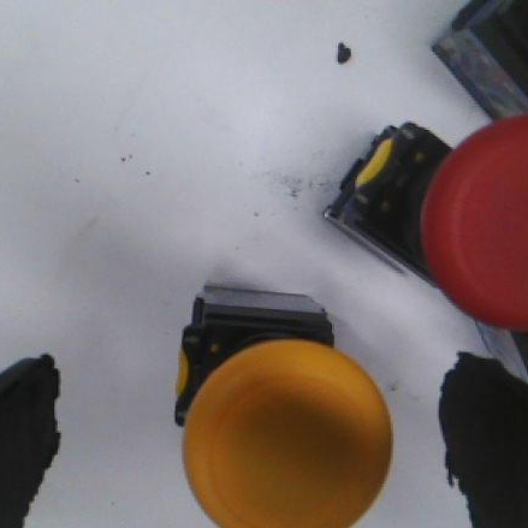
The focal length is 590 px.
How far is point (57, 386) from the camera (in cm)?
11.2
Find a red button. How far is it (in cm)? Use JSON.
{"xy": [527, 213], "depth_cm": 10.4}
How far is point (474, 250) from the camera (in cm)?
10.3
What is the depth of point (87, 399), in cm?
17.7
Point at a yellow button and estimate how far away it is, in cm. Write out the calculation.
Pixel: (290, 429)
Opposite edges: (184, 443), (391, 443)
Apparent size = 391 - 184 = 207 px
Physical size ≈ 3.7 cm
Distance = focal length × physical size / apparent size = 590 × 3.7 / 207 = 10.5 cm
